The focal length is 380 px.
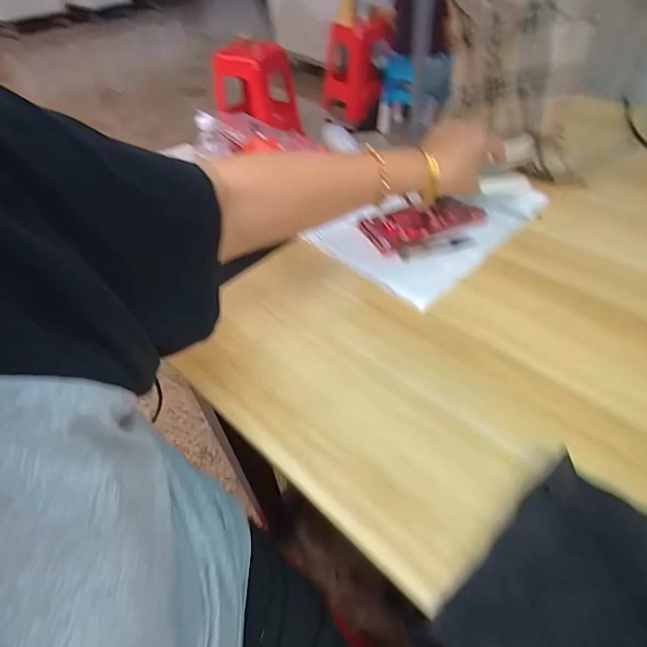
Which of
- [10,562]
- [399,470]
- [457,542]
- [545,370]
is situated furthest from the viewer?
[545,370]

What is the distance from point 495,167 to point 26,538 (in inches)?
24.87

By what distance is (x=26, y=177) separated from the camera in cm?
15.5

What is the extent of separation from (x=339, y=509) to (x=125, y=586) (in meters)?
0.16

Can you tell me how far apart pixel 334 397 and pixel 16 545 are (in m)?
0.25

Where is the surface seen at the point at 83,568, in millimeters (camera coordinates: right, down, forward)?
(-95, 97, 149)

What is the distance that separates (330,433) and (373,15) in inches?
99.23

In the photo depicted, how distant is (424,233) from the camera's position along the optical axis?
0.49 m

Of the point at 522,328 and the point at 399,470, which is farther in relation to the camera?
the point at 522,328

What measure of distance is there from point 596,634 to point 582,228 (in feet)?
1.55

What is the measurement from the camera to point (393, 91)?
213.8 centimetres

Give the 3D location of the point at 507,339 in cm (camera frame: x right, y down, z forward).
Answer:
(19.1, 1.7, 39.0)

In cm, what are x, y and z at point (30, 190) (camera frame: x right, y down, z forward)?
(-12.2, -5.5, 15.7)

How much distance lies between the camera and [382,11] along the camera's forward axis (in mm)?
2024

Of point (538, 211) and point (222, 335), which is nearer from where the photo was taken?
point (222, 335)

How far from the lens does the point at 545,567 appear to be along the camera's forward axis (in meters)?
0.25

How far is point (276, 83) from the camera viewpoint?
2.32 metres

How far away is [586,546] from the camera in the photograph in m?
0.25

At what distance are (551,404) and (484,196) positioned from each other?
0.31 m

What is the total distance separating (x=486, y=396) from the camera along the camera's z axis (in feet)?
1.14

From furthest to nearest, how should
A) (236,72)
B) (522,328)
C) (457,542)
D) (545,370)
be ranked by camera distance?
(236,72) > (522,328) > (545,370) > (457,542)

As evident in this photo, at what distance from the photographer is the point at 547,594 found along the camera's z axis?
236mm

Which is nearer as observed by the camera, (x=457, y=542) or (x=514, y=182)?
(x=457, y=542)
